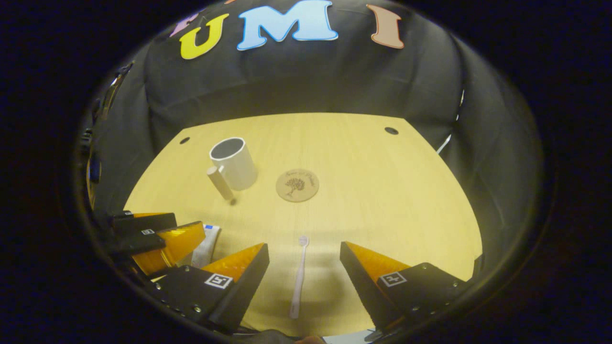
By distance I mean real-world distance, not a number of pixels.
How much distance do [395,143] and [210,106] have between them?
30.83 inches

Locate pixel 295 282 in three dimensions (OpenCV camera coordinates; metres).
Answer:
(-0.018, 0.188, 0.185)

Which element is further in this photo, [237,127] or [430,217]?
[237,127]

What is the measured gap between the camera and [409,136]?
1.536 ft

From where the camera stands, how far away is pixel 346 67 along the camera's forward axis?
1.340 feet

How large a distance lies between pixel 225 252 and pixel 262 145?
13.89 inches

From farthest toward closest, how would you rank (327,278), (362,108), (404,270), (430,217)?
(362,108)
(430,217)
(327,278)
(404,270)

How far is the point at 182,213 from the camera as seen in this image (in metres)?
0.27

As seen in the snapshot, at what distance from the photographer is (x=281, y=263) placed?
0.21 metres

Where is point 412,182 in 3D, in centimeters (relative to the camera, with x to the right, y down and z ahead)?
(26.4, 1.7, 32.0)

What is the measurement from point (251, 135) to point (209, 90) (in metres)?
0.36

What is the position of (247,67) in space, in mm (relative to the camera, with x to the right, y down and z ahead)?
(-227, -476, 414)

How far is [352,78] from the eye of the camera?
445 millimetres

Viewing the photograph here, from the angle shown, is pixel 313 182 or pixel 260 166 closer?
pixel 313 182

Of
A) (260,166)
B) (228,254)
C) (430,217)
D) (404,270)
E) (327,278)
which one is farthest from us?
(260,166)

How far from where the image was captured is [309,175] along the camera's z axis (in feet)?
1.17

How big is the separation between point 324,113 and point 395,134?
0.30m

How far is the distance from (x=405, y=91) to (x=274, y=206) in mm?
680

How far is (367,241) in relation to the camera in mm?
233

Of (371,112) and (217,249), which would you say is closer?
(217,249)

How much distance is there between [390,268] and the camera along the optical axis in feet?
0.27

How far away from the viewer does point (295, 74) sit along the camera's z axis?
450 mm

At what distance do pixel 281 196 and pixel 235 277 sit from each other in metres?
0.24
